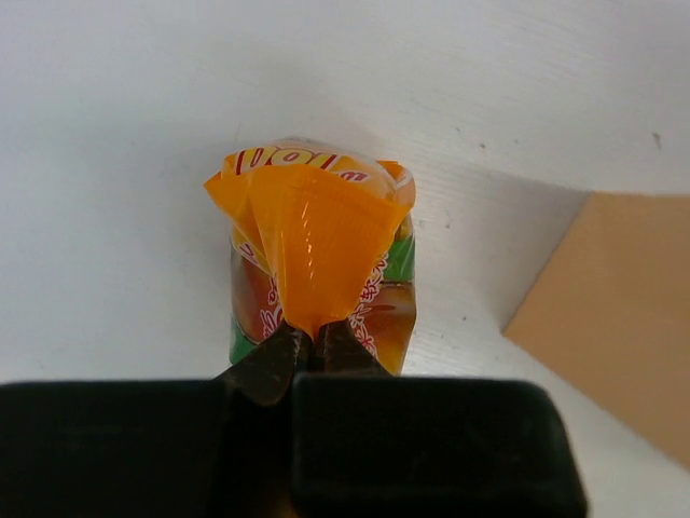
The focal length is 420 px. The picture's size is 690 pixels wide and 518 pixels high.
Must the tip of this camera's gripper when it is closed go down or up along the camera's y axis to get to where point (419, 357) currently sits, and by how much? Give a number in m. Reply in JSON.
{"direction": "down", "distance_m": 0.047}

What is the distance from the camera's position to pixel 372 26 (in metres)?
0.255

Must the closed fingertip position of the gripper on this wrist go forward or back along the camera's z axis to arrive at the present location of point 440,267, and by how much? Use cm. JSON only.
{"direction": "forward", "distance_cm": 12.7}

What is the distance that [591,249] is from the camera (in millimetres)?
237

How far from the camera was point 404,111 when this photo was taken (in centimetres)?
26.2

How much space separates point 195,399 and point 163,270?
0.870 feet

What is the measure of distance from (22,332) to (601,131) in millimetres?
404

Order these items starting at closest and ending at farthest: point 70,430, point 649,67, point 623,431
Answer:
point 70,430
point 649,67
point 623,431

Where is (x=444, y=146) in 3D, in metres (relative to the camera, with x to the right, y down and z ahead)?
(0.068, -0.073, 0.265)

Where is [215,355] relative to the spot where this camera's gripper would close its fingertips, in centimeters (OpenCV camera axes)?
(-7.7, 4.6, 13.8)

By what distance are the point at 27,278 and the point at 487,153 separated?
0.314m

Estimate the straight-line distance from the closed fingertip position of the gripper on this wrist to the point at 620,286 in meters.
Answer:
0.152

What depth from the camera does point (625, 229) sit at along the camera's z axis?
220mm

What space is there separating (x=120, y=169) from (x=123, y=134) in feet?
0.074

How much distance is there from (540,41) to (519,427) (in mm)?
289

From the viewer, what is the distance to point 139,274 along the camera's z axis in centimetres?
28.0

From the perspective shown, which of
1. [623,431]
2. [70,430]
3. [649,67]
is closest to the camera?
[70,430]

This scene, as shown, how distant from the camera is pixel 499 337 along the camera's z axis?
0.282 m

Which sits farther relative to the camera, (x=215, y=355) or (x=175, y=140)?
(x=215, y=355)

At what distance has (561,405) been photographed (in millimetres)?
289

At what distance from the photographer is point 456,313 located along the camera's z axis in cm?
28.0

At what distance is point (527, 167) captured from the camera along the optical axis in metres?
0.266

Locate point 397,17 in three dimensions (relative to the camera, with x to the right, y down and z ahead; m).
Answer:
(0.037, -0.148, 0.254)

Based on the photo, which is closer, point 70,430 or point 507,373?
point 70,430

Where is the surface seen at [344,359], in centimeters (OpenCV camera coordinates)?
(0.2, 2.1, 9.1)

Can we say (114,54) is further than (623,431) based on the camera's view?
No

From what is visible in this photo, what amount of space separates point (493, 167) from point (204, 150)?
0.183 m
